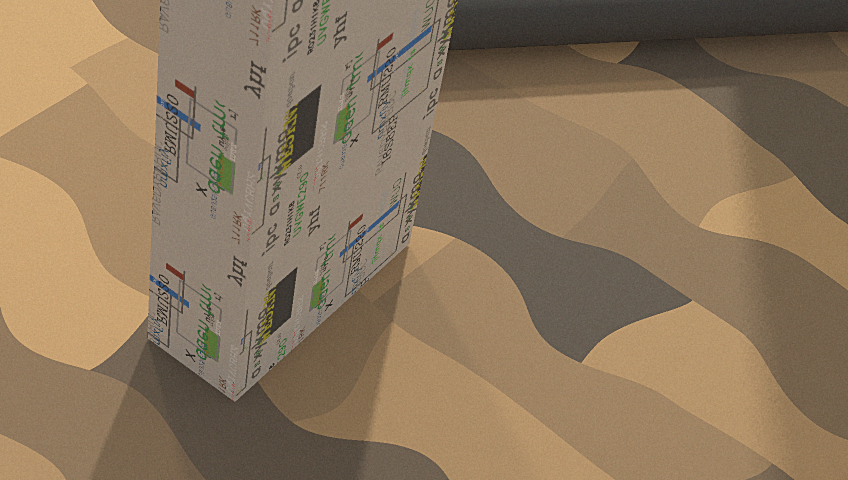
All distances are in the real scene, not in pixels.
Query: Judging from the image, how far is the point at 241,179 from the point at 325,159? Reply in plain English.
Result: approx 33 mm
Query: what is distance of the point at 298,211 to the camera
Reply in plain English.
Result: About 524 mm from the camera.
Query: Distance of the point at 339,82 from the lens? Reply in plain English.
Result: The depth is 498 mm.
